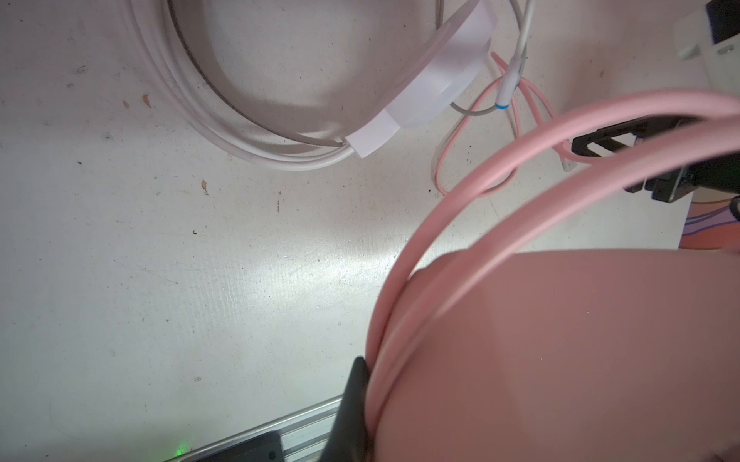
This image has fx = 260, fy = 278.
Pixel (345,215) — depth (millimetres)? 252 millimeters
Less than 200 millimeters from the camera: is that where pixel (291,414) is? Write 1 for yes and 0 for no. 0
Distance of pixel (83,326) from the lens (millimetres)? 198 millimeters
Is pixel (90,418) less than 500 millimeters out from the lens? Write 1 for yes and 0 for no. 1
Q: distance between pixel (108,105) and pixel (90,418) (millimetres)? 235 millimeters
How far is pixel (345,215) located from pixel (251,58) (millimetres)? 139 millimeters
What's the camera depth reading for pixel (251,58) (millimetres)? 197 millimeters
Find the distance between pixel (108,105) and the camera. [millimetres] 174 millimeters
